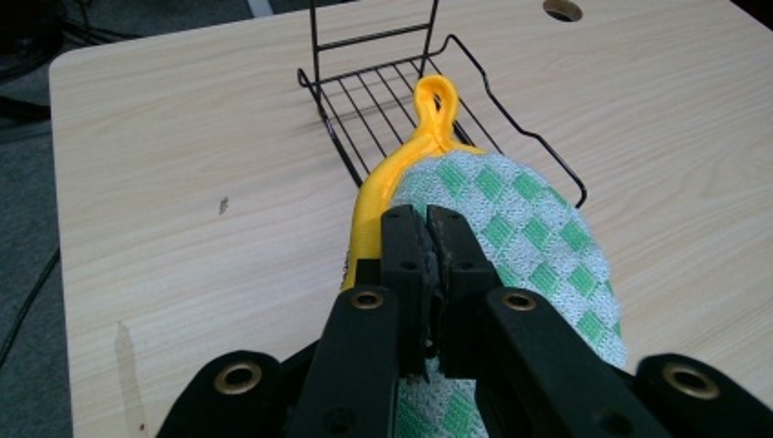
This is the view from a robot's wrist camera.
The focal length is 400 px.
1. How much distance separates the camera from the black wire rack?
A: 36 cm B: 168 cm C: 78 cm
A: 36 cm
